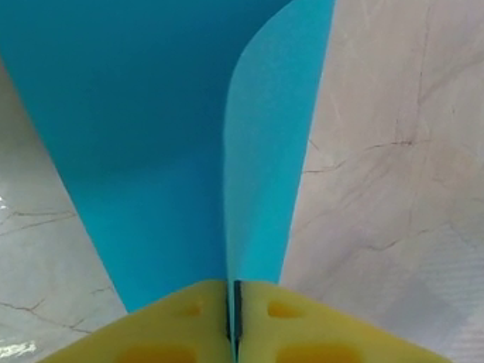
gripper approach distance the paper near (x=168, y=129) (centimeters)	2.9
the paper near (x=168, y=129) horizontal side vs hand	left
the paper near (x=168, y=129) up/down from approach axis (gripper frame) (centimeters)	1.9 up
